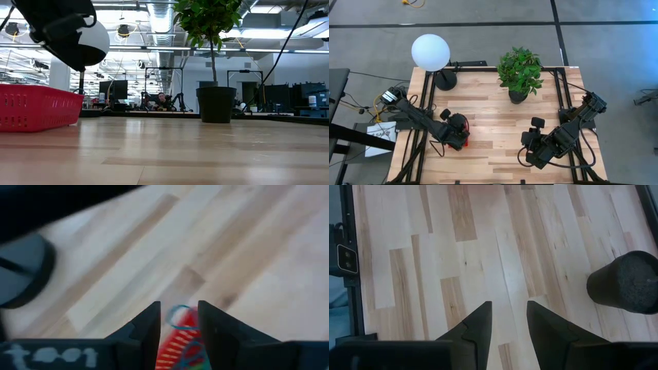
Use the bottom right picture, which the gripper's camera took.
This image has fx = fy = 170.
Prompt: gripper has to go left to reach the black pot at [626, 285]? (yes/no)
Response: No.

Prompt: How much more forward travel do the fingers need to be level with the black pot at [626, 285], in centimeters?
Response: 20 centimeters.

